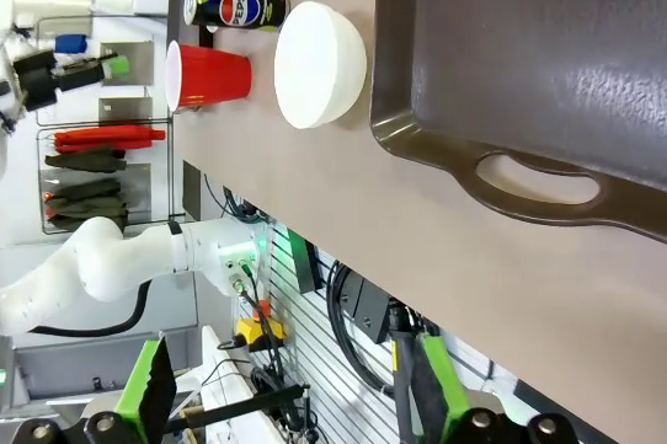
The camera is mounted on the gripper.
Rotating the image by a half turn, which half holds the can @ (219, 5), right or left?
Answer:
Right
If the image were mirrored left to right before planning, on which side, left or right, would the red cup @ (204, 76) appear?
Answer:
Right
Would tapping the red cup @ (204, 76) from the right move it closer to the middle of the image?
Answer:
No
